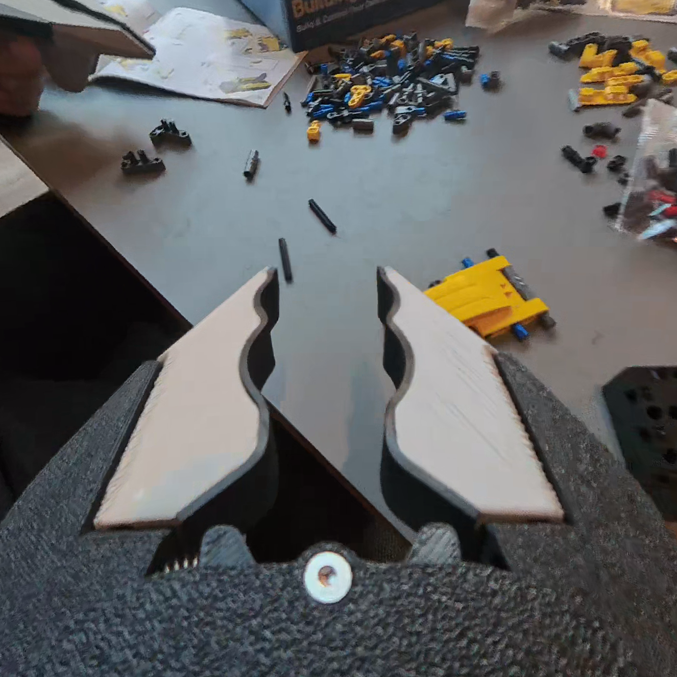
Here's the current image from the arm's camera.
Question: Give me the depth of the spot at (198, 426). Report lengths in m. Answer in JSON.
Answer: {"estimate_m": 0.078}

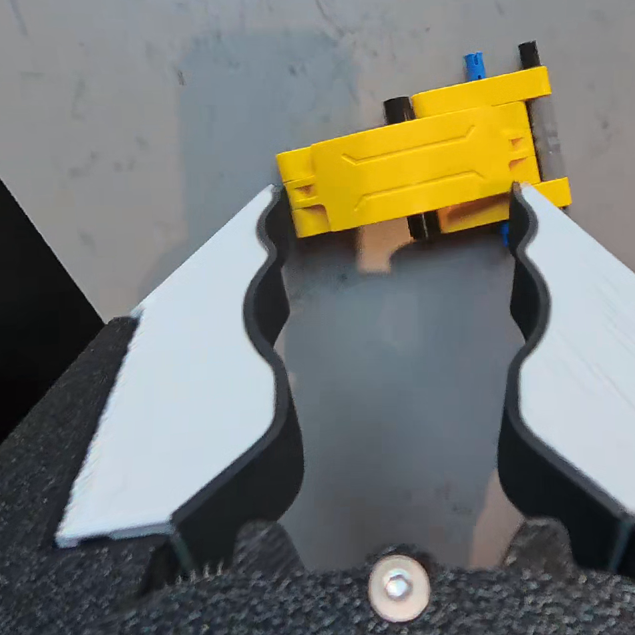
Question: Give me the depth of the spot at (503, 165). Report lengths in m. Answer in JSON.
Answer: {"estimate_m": 0.136}

